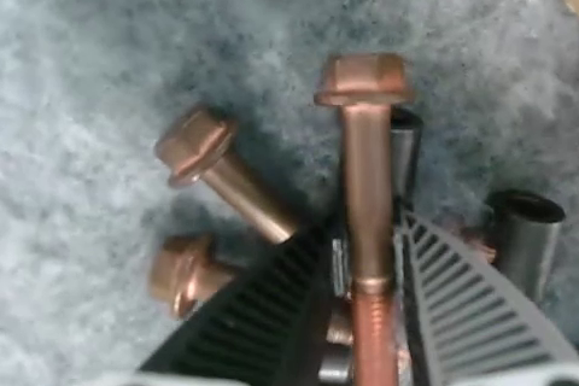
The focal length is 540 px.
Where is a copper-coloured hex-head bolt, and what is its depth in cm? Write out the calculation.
Location: (185, 279)
Opposite edges: (152, 295), (211, 251)
Size in the image = √((211 - 152)² + (295 - 251)²) = 74 px
Physical size ≈ 1.6 cm
Depth = focal length × physical size / size in the image = 540 × 1.6 / 74 = 11.7 cm
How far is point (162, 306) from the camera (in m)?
0.136
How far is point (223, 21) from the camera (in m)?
0.114
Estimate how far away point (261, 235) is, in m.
0.130
